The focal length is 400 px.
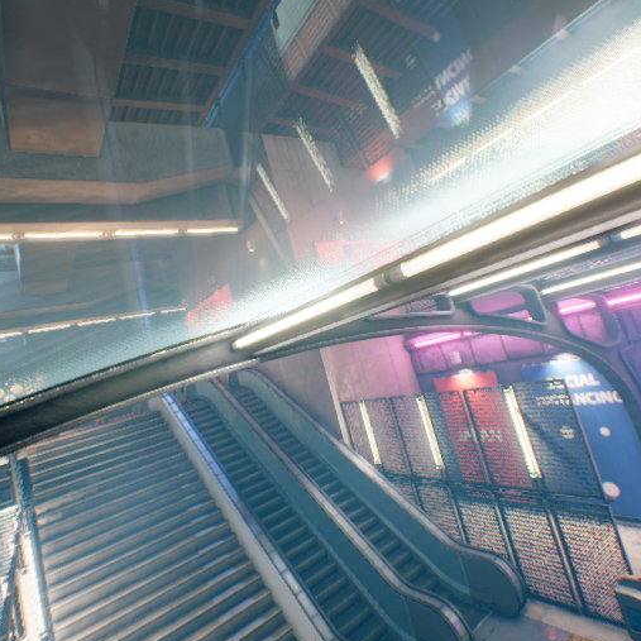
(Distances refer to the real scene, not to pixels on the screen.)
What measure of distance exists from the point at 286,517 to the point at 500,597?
5587mm

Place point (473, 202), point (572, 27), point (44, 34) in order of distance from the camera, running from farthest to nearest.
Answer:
point (473, 202)
point (572, 27)
point (44, 34)

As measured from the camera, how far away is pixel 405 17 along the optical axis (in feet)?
36.8

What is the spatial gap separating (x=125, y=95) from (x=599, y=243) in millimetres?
12755

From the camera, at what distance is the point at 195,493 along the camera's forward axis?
11684 mm

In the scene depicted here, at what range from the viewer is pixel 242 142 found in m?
14.7

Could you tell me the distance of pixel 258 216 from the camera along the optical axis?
15856mm

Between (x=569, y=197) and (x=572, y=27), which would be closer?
(x=569, y=197)

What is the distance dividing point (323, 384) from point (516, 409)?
6.78 meters

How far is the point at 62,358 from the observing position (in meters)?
40.7

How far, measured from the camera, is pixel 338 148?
16.7 m

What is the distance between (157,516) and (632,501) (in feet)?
41.5

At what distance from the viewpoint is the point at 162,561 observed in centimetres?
995

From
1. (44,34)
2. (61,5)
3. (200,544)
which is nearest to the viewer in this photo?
(61,5)

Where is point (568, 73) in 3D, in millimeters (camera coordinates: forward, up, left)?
(14369, 9033, -9035)

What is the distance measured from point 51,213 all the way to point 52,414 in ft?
36.8

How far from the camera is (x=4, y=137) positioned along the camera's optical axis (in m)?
10.3

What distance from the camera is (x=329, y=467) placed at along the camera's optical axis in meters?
13.8

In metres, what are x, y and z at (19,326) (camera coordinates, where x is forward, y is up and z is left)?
(22.38, -0.28, 16.69)

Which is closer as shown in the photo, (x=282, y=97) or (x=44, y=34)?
(x=44, y=34)

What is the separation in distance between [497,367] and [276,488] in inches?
321

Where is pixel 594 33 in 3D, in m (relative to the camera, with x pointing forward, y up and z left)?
(13.54, 9.95, -9.47)

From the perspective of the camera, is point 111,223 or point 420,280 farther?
point 111,223
